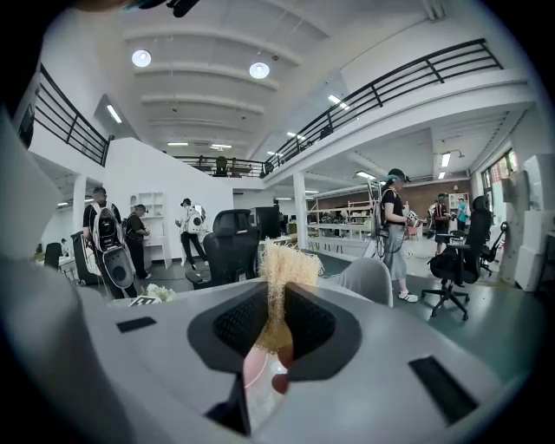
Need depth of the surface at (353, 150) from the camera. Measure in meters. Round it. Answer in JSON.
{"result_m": 2.39}

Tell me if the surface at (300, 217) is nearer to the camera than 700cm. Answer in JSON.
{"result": true}

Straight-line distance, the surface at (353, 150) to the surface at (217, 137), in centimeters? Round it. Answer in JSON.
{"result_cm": 674}

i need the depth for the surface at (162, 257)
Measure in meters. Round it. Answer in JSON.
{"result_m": 2.68}

